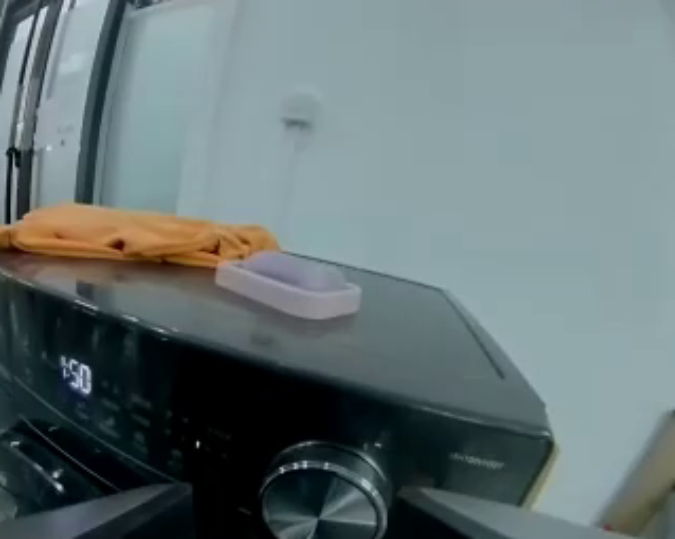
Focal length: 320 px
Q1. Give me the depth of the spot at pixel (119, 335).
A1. roughly 15.6 cm

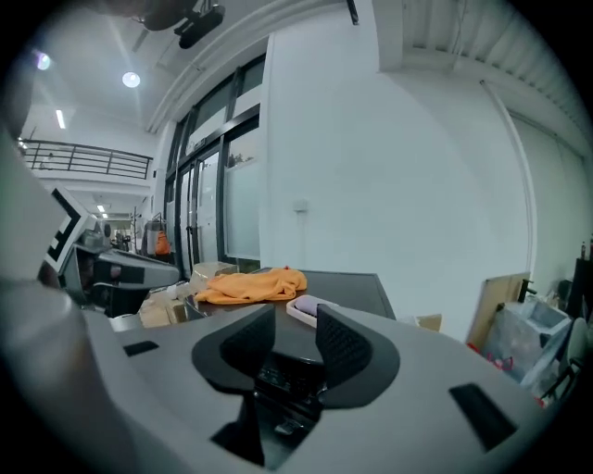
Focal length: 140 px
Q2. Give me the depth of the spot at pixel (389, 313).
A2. roughly 27.8 cm

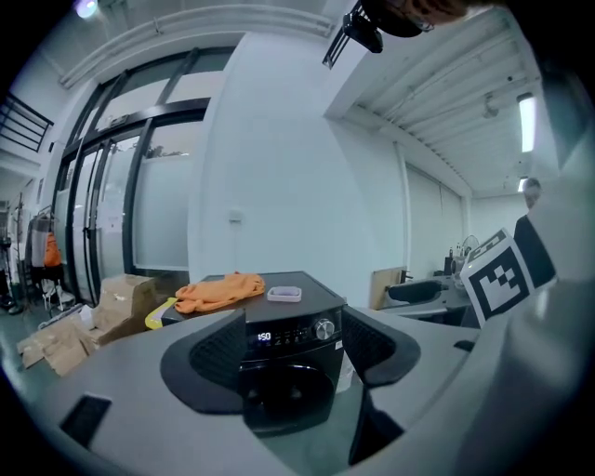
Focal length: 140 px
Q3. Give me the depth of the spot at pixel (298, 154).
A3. roughly 115.2 cm

